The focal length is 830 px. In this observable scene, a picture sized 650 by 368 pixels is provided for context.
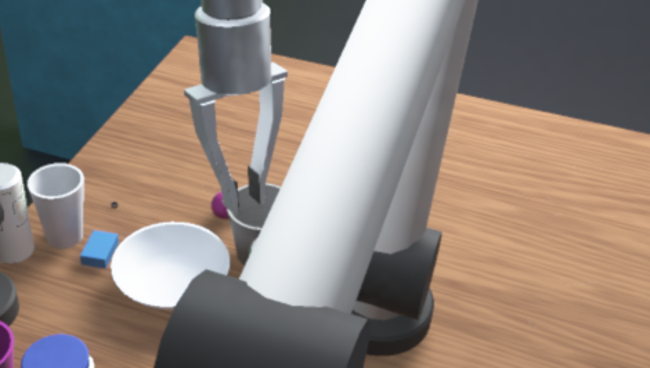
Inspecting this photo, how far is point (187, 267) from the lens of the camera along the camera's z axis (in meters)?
1.095

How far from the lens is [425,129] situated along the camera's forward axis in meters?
0.892

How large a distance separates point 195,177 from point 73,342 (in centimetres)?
42.2

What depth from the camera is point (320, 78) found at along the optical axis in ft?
4.879

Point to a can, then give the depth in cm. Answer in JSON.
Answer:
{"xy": [15, 226], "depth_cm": 104.1}

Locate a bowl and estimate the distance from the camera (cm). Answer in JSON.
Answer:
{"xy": [166, 262], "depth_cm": 109.9}

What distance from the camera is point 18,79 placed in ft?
8.043

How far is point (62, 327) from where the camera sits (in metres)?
1.007

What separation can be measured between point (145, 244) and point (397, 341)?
0.354m

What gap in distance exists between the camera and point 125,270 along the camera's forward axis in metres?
1.058

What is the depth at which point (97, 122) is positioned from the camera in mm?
2461

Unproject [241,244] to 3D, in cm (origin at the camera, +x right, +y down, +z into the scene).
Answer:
(-10.9, 7.8, 107.9)

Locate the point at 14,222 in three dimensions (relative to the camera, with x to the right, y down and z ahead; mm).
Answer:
(-396, 49, 1036)

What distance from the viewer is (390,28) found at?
2.239 feet

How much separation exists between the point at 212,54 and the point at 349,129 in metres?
0.120

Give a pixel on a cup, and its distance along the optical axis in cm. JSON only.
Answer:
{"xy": [62, 209], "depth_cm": 105.7}
